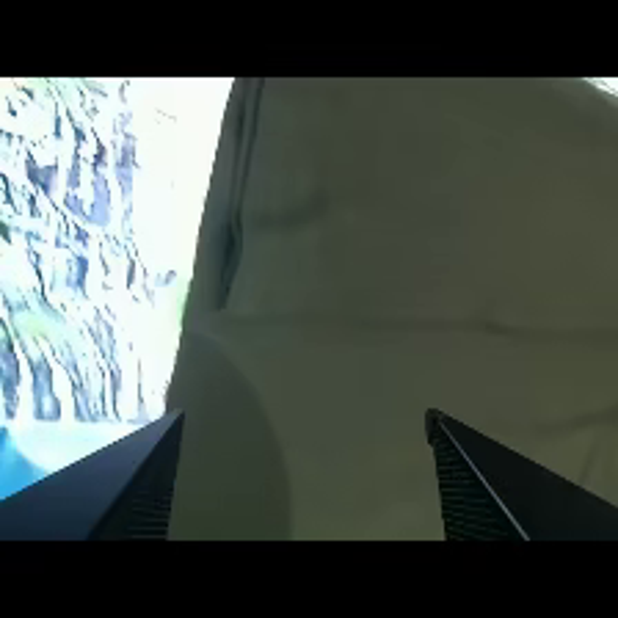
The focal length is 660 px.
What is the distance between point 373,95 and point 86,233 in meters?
0.162

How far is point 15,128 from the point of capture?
0.982 ft

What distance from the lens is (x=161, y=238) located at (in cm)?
33.9

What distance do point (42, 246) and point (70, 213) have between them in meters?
0.020

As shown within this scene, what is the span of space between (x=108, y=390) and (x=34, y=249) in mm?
80

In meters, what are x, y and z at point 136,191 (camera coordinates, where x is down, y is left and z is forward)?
(-0.063, 0.075, 0.327)

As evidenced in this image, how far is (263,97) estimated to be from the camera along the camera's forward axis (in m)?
0.336

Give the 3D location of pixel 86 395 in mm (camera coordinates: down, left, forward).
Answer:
(39, 102, 336)

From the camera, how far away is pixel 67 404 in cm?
33.3

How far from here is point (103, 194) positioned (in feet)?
1.052

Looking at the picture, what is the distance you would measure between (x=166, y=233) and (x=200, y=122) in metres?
0.058

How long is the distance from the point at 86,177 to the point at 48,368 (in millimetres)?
95

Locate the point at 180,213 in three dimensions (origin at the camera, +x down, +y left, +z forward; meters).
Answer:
(-0.054, 0.055, 0.342)

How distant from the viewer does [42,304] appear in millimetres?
319

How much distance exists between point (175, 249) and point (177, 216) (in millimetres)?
17

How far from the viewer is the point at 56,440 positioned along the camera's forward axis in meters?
0.334

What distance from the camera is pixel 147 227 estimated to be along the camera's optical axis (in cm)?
33.3

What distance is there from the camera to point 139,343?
343mm
